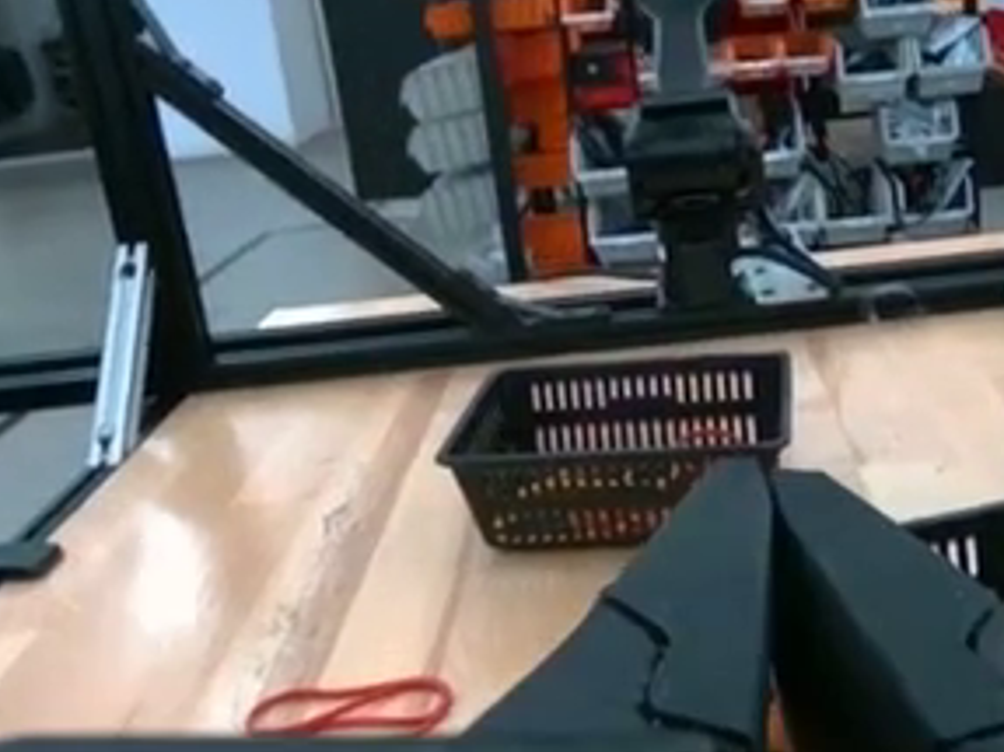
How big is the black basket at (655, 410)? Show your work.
Actual size ≈ 15.0 cm
Edge pixels: (442, 464), (785, 444)
Size in the image = √((785 − 442)² + (464 − 444)²) = 344 px
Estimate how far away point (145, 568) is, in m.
0.54
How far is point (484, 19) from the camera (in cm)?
265.5
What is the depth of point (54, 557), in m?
0.56
